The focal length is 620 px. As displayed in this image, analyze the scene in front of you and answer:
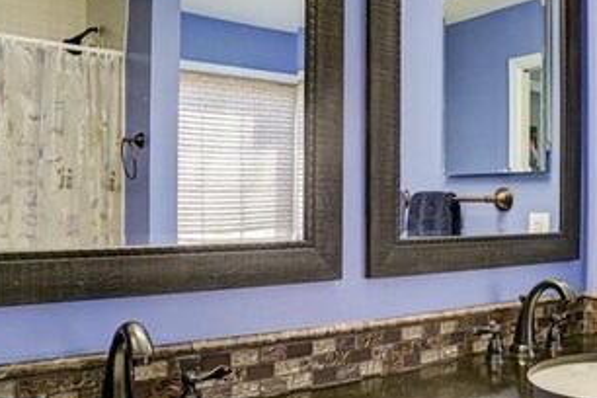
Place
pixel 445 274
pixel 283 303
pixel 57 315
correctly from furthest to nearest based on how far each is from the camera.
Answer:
pixel 445 274 > pixel 283 303 > pixel 57 315

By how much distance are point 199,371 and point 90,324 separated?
0.20m

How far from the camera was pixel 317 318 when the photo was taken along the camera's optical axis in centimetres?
125

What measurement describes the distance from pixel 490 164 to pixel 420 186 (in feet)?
0.86

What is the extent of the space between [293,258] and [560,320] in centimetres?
79

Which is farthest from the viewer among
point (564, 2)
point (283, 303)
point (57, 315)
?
point (564, 2)

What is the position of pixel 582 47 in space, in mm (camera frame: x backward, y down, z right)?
(-1725, -438, 822)

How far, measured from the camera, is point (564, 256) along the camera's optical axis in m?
1.67

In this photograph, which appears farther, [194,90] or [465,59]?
[465,59]

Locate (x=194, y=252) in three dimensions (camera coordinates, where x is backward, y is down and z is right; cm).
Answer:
(-112, 9, -18)

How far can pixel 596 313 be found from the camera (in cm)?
168

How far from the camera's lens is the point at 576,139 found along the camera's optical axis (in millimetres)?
1706

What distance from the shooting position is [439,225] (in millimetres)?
1431

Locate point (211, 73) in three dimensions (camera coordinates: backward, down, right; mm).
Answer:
(-1193, -231, -154)

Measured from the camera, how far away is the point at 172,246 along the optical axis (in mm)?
1108

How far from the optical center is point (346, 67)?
130 centimetres

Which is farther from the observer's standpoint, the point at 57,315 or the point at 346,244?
the point at 346,244

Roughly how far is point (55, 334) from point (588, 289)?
1.40 m

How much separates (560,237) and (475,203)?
34 cm

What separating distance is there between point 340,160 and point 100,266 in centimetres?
50

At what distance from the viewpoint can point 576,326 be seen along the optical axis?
1.69 meters

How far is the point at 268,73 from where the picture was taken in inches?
48.1

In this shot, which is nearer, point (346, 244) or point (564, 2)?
point (346, 244)
